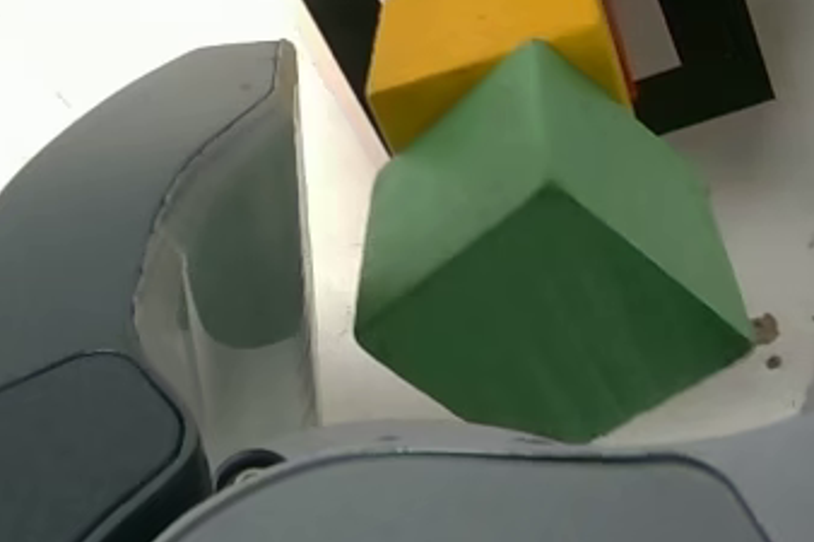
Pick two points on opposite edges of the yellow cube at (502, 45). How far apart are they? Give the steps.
Physical size ≈ 4.0 cm
Edge pixels: (366, 84), (605, 16)
Apparent size = sqrt((605 - 366)^2 + (84 - 16)^2) = 248 px
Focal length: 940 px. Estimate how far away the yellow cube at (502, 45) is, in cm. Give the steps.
Depth = focal length * physical size / apparent size = 940 * 4.0 / 248 = 15.2 cm
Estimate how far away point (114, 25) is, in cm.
25.4
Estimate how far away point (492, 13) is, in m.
0.163
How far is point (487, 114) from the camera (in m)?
0.143
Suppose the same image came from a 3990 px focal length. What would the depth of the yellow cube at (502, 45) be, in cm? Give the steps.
Depth = focal length * physical size / apparent size = 3990 * 4.0 / 248 = 64.4 cm
